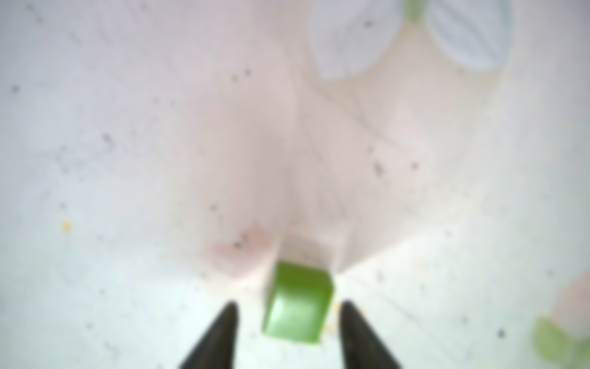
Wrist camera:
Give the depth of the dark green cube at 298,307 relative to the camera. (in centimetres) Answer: Approx. 9.7 centimetres.
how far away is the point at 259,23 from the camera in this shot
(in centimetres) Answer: Approx. 8.4 centimetres.
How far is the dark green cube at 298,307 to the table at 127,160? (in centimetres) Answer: Approx. 10.1 centimetres.
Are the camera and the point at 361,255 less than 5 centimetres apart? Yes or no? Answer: No.
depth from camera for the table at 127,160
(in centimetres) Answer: Approx. 9.5 centimetres.
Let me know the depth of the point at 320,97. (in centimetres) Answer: Approx. 9.1 centimetres.
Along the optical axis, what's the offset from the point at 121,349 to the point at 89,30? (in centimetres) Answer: Approx. -3.4 centimetres.
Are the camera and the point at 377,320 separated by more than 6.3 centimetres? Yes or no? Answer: Yes.
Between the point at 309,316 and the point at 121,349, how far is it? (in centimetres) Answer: Approx. 11.1 centimetres.
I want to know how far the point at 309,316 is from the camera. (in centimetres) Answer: Approx. 9.9 centimetres.
